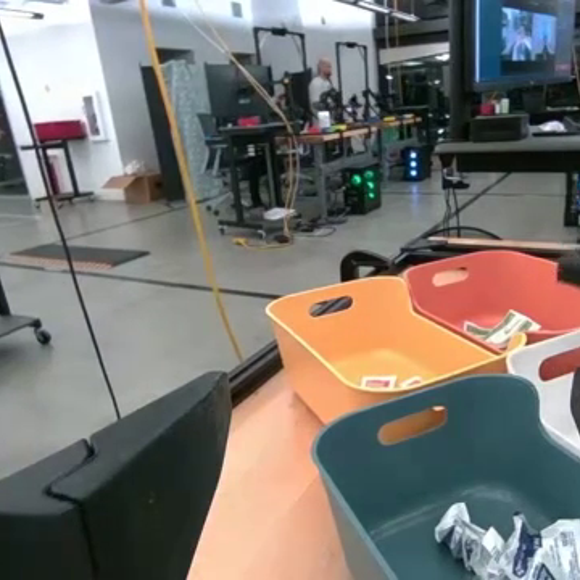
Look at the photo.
Question: The teal bin located at <474, 485>: does the gripper go up or down in its camera picture to point straight at it? Reply in plain English.
Answer: The answer is down.

Question: do i go right to grab the teal bin located at <474, 485>? Return a boolean.
Answer: True

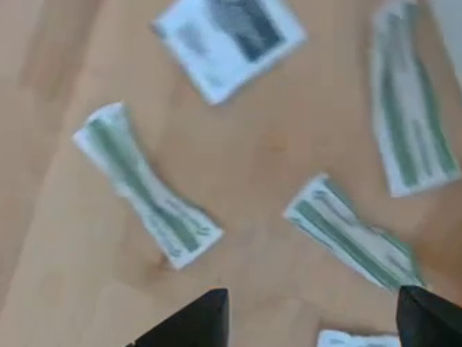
Question: do i go right to grab the strip located at <351, 235>? Return a boolean.
Answer: True

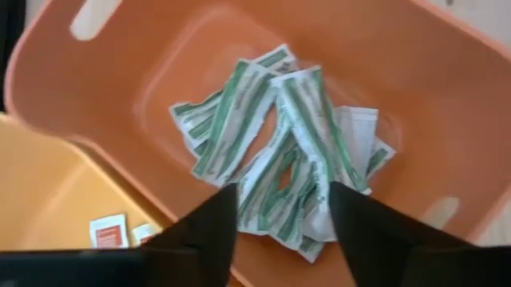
Question: do i go right to grab the orange bin located at <447, 88>? Return a boolean.
Answer: True

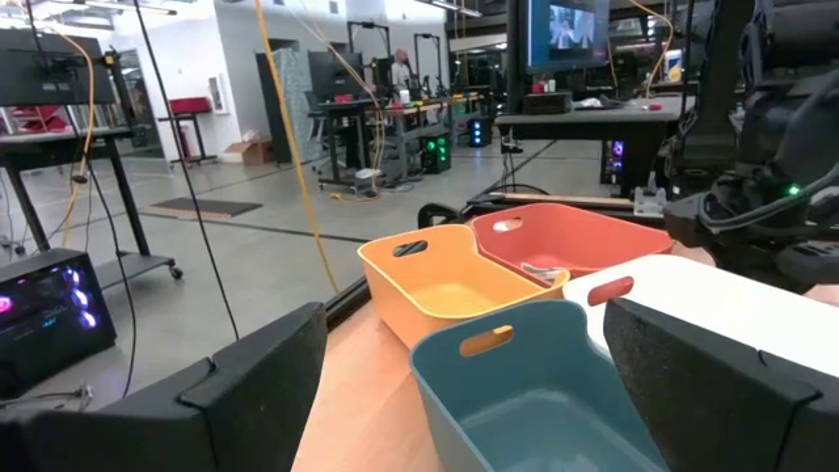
Question: do i go right to grab the teal bin located at <532, 392>? Return a boolean.
Answer: True

